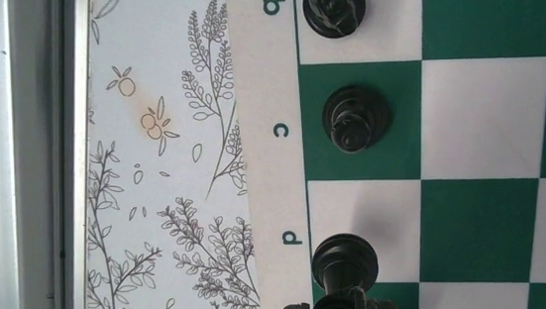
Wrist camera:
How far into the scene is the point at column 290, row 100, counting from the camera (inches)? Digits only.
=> 5
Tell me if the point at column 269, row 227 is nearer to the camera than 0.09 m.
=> No.
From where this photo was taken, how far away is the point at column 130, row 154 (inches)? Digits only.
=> 6
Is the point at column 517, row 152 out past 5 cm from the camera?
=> Yes.
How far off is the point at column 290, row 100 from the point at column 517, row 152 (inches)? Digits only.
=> 3
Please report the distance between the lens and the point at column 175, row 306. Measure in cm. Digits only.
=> 16
